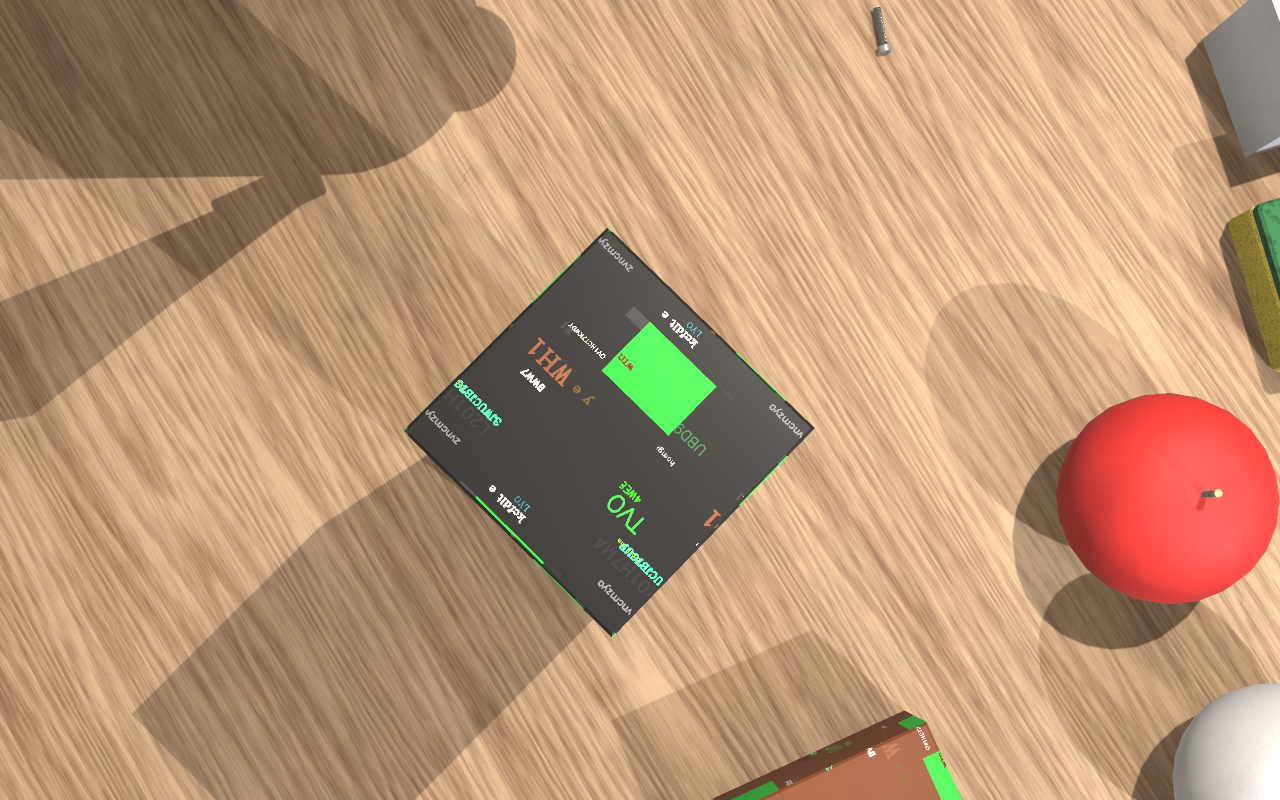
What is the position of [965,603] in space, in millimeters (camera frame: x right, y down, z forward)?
(115, 72, 524)

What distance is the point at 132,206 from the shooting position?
52.9cm

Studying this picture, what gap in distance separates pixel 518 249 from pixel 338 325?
69mm

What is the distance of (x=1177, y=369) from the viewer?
0.535 m

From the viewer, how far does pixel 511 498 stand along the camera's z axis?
0.341 metres

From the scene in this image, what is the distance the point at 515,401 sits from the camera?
34.4 cm

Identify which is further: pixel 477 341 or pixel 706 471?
pixel 477 341

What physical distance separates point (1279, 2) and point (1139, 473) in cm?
16.6

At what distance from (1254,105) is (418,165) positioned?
0.977ft

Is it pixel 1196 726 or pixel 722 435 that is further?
pixel 1196 726

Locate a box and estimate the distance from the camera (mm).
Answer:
(609, 431), 344 mm

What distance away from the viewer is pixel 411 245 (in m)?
0.531

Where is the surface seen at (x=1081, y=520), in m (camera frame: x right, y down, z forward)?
(0.144, 0.039, 0.485)

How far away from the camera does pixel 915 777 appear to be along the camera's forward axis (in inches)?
18.96

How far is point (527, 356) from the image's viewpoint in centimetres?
34.5

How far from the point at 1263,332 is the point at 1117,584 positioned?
0.385 feet

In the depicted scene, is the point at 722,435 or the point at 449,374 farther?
the point at 449,374

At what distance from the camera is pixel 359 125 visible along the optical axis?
21.05 inches
